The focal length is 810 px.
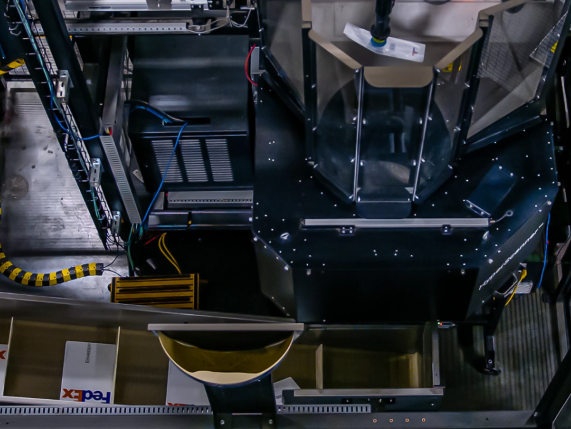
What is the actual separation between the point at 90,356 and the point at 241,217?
1136mm

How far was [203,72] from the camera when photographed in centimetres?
407

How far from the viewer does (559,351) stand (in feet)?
13.8

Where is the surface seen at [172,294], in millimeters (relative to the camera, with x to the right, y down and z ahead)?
(-585, 416, 4217)

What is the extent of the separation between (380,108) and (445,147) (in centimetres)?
40

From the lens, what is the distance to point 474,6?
336 centimetres

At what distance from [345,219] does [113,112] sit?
138 cm

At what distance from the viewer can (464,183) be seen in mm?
3323

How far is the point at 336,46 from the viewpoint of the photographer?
3.31m

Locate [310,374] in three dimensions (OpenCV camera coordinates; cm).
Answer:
(13, 79, 402)

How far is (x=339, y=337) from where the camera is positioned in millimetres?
3949

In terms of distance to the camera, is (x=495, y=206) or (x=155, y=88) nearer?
(x=495, y=206)

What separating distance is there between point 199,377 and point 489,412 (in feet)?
4.06

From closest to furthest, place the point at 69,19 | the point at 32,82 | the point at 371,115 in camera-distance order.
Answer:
1. the point at 371,115
2. the point at 69,19
3. the point at 32,82

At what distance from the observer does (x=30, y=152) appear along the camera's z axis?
196 inches

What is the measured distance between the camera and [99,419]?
343 cm

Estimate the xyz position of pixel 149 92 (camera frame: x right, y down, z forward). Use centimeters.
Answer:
(-67, -60, 402)

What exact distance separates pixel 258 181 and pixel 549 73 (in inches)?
50.1

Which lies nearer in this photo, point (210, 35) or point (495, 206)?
point (495, 206)

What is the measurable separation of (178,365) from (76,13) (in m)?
1.86

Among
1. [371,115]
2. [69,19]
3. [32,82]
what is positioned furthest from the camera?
[32,82]

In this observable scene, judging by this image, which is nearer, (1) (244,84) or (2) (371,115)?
(2) (371,115)

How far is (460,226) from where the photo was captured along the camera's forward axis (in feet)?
10.5
